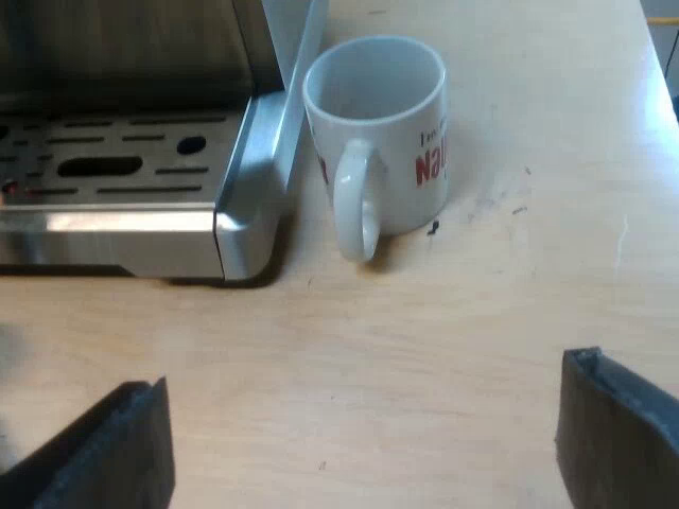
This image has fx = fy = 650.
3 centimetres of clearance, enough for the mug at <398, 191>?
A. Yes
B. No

B. No

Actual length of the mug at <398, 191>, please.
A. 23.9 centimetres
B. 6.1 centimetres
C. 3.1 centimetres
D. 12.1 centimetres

D. 12.1 centimetres

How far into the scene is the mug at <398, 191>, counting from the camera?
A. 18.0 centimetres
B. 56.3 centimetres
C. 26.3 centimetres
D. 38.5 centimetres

D. 38.5 centimetres

